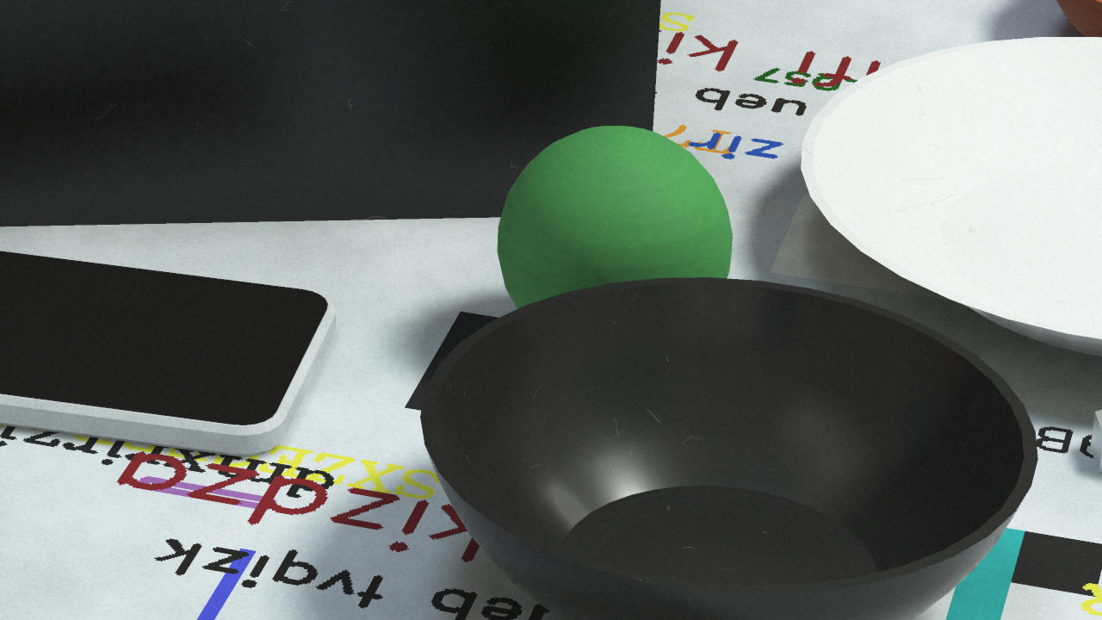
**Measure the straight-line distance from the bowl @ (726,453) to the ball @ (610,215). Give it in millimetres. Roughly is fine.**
64

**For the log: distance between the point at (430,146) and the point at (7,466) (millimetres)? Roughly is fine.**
161

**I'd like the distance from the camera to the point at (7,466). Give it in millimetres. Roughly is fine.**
877

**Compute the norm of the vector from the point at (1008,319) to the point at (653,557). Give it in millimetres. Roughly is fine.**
121

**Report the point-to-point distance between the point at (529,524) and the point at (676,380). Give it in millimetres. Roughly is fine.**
57

